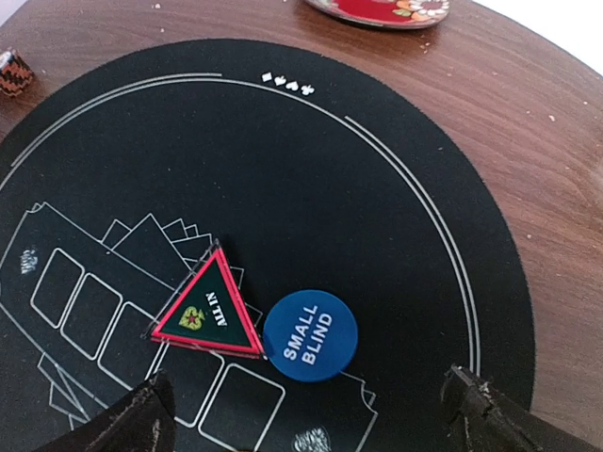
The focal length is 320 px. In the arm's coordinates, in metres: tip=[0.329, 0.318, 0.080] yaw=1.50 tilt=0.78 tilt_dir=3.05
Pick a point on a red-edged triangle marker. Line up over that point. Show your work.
Red-edged triangle marker: at (208, 319)
Going straight down, the gripper lands at: (309, 375)
Gap right in the picture: about -0.053 m
Gap up in the picture: about 0.028 m
Picture right, in the arm's axes = (cos(yaw), sin(yaw)) = (cos(1.50), sin(1.50)) = (0.071, 0.997)
Picture up, in the arm's axes = (-sin(yaw), cos(yaw)) = (-0.997, 0.071)
Move = gap right * picture right + gap up * picture up = -0.053 * (0.071, 0.997) + 0.028 * (-0.997, 0.071) = (-0.032, -0.051) m
Goal = tip + move = (0.329, 0.318) + (-0.032, -0.051) = (0.297, 0.267) m
Length of the move = sqrt((-0.032)^2 + (-0.051)^2) = 0.060 m
Lined up before the move (within 0.02 m)? 0.060 >= 0.02, so no
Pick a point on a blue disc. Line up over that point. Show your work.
Blue disc: at (311, 329)
Going straight down, the gripper lands at: (309, 375)
Gap right in the picture: about 0.001 m
Gap up in the picture: about 0.025 m
Picture right, in the arm's axes = (cos(yaw), sin(yaw)) = (cos(1.50), sin(1.50)) = (0.071, 0.997)
Picture up, in the arm's axes = (-sin(yaw), cos(yaw)) = (-0.997, 0.071)
Move = gap right * picture right + gap up * picture up = 0.001 * (0.071, 0.997) + 0.025 * (-0.997, 0.071) = (-0.025, 0.003) m
Goal = tip + move = (0.329, 0.318) + (-0.025, 0.003) = (0.304, 0.321) m
Length of the move = sqrt((-0.025)^2 + 0.003^2) = 0.025 m
Lined up before the move (within 0.02 m)? 0.025 >= 0.02, so no
